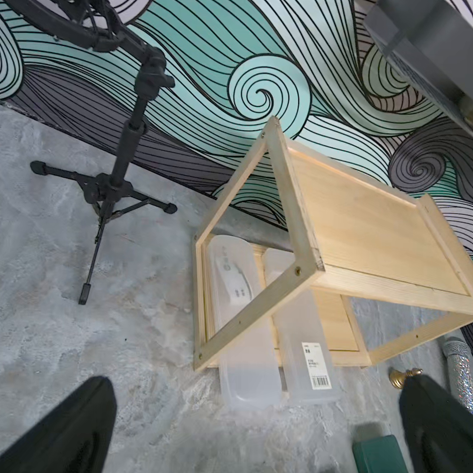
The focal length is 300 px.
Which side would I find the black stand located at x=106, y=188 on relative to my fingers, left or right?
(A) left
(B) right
A
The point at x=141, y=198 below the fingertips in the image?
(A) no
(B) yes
A
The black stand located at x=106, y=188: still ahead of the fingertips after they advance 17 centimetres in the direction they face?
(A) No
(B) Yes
B
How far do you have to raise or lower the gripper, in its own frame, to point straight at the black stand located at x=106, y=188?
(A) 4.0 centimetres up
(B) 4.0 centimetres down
B
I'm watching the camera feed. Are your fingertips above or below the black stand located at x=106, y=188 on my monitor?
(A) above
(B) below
B
